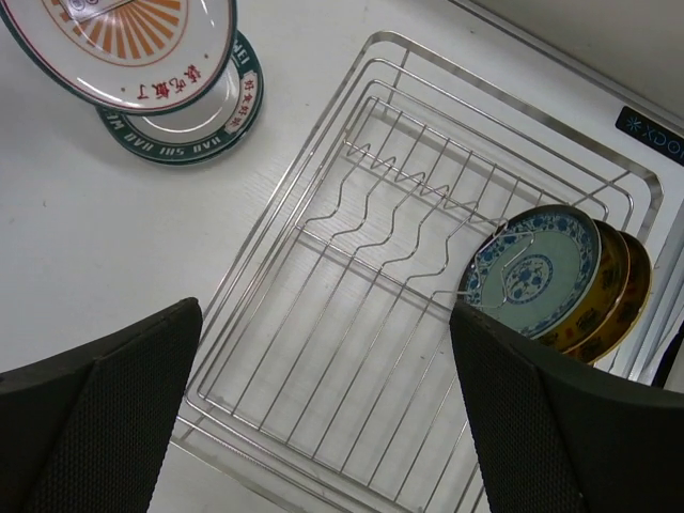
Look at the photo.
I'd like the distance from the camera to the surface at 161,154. ~44.2 cm.
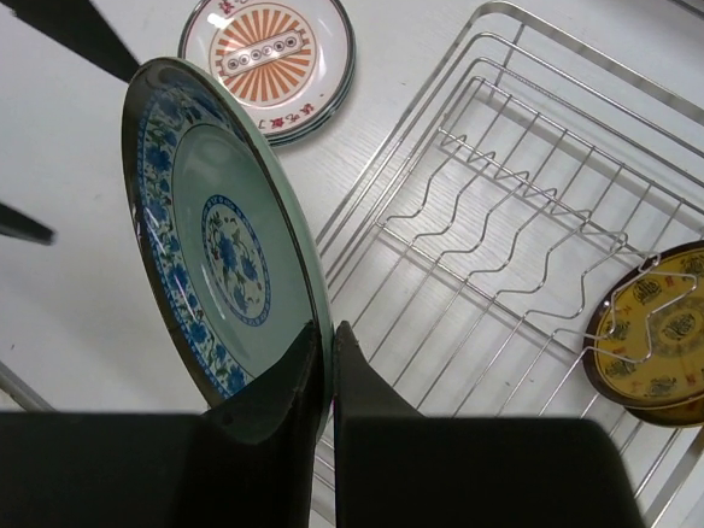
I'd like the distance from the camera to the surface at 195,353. ~23.0 cm.
